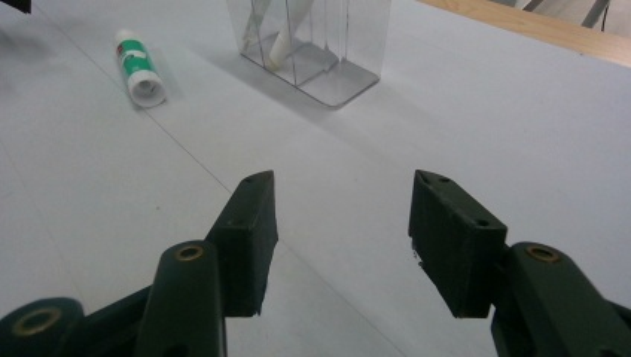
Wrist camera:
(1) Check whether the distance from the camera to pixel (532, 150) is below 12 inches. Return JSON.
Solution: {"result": true}
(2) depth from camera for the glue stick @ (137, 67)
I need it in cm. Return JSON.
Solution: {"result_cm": 25}
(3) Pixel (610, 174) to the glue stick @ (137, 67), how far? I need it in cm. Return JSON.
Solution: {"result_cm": 34}
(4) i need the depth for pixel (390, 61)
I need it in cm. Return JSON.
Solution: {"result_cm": 28}
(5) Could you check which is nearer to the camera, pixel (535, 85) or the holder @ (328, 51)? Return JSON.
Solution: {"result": "holder @ (328, 51)"}
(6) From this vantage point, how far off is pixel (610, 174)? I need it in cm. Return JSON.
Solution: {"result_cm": 20}
